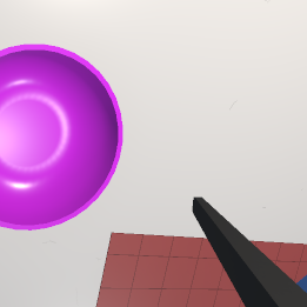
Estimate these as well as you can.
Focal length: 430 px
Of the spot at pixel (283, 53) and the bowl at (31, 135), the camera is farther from the spot at pixel (283, 53).
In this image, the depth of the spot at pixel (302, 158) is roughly 361 millimetres.
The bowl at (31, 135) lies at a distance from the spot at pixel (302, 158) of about 218 millimetres.
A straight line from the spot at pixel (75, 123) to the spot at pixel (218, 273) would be 170 millimetres long.
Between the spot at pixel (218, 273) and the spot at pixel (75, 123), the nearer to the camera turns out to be the spot at pixel (75, 123).
